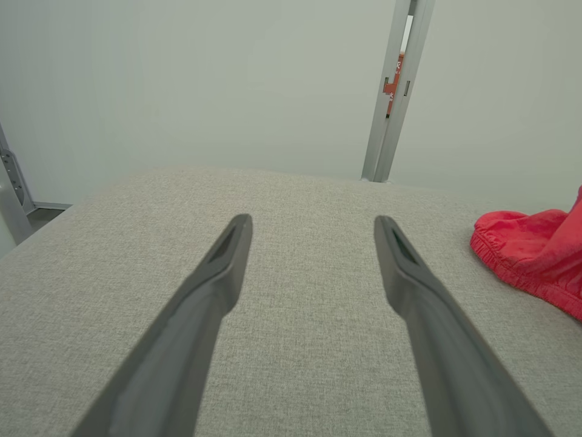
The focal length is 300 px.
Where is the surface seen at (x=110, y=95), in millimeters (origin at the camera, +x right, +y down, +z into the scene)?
(-451, -307, 734)

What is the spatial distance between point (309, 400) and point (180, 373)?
160mm

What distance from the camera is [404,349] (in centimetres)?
22.3

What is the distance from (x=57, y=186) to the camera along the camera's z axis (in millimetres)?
878

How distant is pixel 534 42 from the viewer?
0.610 meters

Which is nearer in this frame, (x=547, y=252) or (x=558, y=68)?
(x=547, y=252)

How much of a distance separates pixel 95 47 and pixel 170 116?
220 mm

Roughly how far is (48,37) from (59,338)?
78.5cm

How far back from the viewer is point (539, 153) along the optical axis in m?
0.739

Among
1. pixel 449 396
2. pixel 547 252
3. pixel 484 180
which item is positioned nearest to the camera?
pixel 449 396

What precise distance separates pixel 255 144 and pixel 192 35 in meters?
0.281

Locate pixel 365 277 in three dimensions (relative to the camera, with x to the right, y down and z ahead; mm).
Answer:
(71, 55, 281)

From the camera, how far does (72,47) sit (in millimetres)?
677

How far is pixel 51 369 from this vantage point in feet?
0.659

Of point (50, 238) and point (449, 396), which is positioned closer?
point (449, 396)

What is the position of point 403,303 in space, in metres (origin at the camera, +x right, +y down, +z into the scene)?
(0.031, 0.023, 0.080)

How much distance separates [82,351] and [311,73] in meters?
0.670

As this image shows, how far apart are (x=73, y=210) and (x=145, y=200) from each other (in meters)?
0.094

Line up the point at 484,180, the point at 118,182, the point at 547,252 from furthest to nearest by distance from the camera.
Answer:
1. the point at 484,180
2. the point at 118,182
3. the point at 547,252

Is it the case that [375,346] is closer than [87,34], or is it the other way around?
[375,346]

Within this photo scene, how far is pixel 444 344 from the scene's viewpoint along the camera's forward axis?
0.201 feet

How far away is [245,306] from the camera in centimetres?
24.9

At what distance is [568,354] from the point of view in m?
0.222
